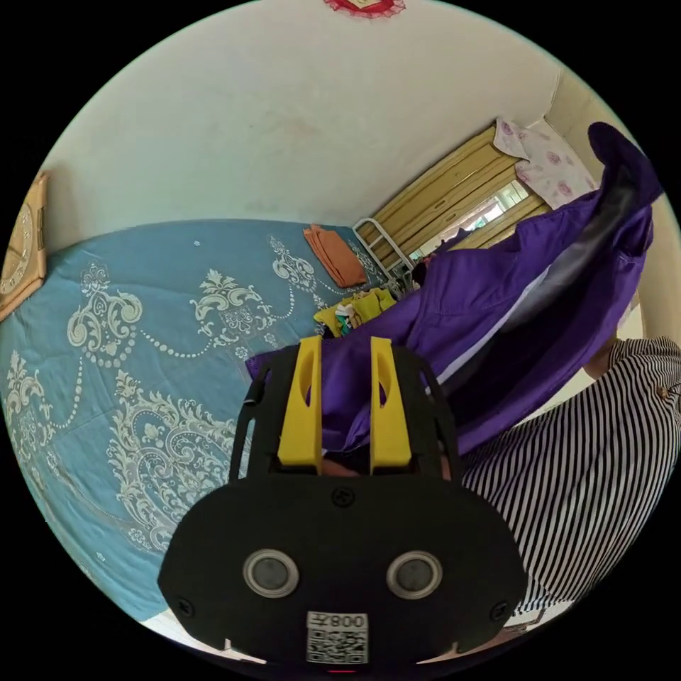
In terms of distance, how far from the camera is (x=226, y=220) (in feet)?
2.178

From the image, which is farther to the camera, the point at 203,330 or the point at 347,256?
the point at 347,256

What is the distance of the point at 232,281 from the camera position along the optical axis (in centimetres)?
58.2

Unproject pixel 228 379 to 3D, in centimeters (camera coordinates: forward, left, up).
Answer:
(46.0, 29.3, -8.4)

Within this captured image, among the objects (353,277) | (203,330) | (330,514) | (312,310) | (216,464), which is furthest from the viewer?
(353,277)

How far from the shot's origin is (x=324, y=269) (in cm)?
99.6

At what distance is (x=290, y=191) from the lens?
2.543ft

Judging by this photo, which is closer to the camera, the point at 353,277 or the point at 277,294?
the point at 277,294

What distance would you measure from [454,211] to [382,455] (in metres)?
1.711

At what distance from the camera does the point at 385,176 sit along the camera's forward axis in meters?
1.029

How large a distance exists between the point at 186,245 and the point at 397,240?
4.714ft

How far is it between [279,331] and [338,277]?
1.695ft

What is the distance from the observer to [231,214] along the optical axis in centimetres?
68.0

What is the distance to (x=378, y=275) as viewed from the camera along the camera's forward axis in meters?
1.443

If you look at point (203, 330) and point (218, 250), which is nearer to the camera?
point (203, 330)

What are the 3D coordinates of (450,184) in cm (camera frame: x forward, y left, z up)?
(105.5, -80.5, 121.9)

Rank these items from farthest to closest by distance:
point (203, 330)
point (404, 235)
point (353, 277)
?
point (404, 235) > point (353, 277) > point (203, 330)

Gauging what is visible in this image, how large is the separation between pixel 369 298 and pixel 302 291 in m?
0.291

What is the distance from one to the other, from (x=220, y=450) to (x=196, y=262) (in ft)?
1.851

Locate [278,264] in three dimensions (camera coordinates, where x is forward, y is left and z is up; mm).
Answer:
(778, 273, 352)

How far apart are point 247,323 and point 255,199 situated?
0.607 m

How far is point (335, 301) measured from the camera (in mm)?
934

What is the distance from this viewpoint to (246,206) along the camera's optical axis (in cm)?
69.6
